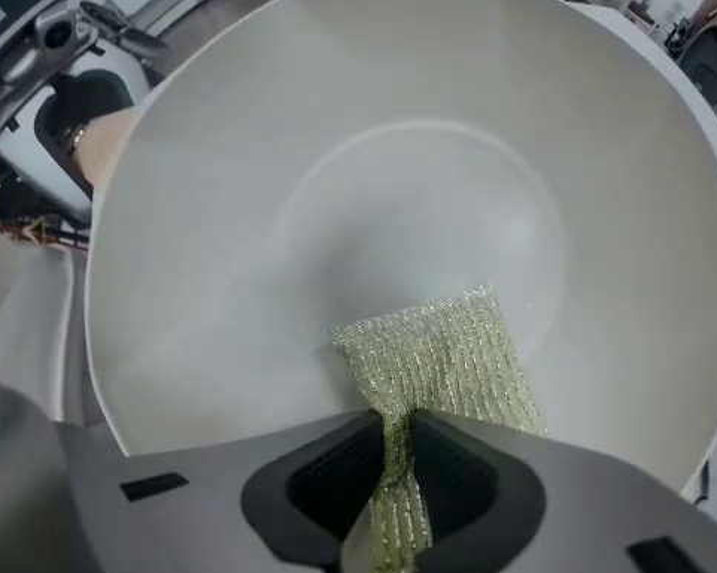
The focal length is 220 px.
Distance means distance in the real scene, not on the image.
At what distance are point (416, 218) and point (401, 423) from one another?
116 millimetres

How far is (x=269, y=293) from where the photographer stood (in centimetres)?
14.3

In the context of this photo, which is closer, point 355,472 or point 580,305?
point 355,472

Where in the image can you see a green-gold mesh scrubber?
(440, 360)

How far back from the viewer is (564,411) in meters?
0.091

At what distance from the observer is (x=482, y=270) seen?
0.391 feet

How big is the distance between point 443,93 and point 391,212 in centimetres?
9.4

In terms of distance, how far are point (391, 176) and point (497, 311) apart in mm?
105

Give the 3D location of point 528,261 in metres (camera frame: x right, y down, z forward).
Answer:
(0.101, -0.016, 0.113)

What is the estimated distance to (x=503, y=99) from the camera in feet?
0.351

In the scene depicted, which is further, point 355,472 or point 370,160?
point 370,160

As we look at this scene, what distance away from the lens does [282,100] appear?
12.2cm

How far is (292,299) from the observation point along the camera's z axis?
0.468 feet

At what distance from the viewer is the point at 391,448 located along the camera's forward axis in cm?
10.1

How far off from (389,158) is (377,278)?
0.079 m

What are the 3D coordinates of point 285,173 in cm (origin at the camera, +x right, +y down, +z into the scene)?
(-5.0, -7.4, 14.2)

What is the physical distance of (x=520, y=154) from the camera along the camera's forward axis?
11.6 centimetres

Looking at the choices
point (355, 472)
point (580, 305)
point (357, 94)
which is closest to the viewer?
point (355, 472)
